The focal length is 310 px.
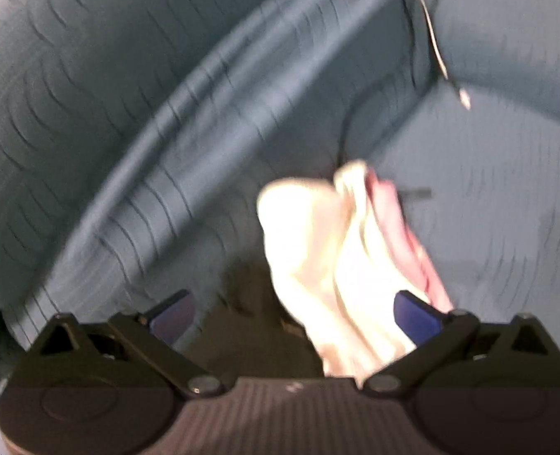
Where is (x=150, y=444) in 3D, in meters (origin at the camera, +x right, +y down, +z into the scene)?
(-0.024, 0.040, 0.042)

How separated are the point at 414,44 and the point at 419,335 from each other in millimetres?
438

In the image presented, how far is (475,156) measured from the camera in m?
0.381

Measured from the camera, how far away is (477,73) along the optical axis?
379mm

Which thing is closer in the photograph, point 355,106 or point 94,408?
point 94,408

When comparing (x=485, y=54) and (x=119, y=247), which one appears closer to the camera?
(x=119, y=247)

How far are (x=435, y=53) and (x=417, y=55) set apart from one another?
6.8 cm

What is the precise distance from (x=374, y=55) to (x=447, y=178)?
0.664 ft

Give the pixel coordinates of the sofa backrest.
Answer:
(92, 93)

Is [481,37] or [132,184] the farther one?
[481,37]

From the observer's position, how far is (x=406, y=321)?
0.120 metres

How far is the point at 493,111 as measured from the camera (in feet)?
1.283

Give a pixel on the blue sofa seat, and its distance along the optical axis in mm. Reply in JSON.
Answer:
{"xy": [506, 204], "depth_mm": 338}

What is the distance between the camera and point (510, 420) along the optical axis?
3.8 cm

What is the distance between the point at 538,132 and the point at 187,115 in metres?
0.512

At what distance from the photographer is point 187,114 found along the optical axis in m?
0.264

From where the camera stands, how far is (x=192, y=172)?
28.8cm

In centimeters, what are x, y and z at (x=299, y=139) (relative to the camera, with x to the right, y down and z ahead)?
(2.2, -10.3, 34.4)

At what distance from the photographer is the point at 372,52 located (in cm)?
33.0

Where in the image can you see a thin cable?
[435, 39]
